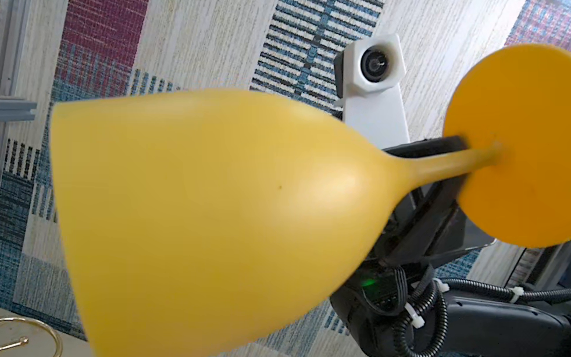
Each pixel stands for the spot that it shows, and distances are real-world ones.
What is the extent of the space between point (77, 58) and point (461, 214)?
670mm

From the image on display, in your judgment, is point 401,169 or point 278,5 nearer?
point 401,169

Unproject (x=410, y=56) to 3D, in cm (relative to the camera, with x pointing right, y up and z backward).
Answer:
(19.5, 18.0, -68.7)

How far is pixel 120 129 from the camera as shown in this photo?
0.335ft

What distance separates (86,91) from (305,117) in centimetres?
66.5

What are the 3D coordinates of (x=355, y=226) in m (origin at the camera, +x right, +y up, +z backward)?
(0.022, -0.015, -0.130)

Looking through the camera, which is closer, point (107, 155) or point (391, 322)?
point (107, 155)

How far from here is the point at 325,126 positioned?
13.2cm

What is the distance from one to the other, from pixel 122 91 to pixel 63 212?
25.45 inches

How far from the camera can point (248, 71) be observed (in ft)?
2.221

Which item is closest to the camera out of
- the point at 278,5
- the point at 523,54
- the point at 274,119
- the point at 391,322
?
the point at 274,119

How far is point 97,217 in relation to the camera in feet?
0.300

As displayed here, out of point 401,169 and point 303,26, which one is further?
point 303,26

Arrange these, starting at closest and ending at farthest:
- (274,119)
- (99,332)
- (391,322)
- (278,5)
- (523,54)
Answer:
(99,332) → (274,119) → (523,54) → (391,322) → (278,5)

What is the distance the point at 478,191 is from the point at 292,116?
11.0 centimetres

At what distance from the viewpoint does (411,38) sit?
0.682 meters

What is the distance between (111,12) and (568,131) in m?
0.682

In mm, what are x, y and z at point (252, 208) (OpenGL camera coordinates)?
(-10, -8, -105)

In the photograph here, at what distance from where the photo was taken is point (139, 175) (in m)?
0.096

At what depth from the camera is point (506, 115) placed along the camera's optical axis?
172 millimetres

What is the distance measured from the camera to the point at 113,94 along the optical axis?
0.675m

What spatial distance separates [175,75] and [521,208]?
1.982 feet

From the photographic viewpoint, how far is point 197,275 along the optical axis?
10.0cm
